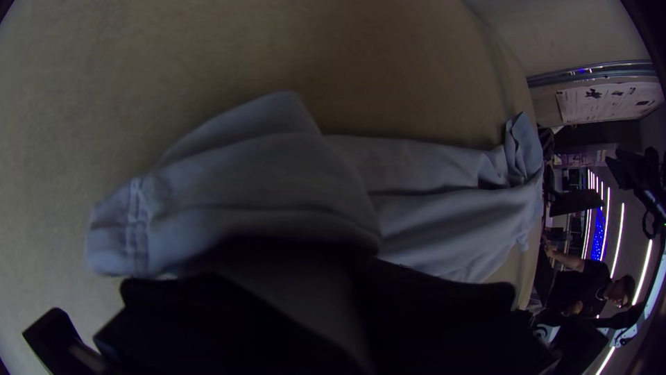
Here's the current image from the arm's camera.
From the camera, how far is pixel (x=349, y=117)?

Around 14.2 cm.

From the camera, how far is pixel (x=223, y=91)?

Around 10.1 cm.

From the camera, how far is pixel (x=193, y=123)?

Around 9.5 cm.

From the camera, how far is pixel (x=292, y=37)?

Around 12.0 cm.

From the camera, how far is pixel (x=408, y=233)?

Around 13.7 cm.

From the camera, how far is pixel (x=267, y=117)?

Around 10.2 cm.

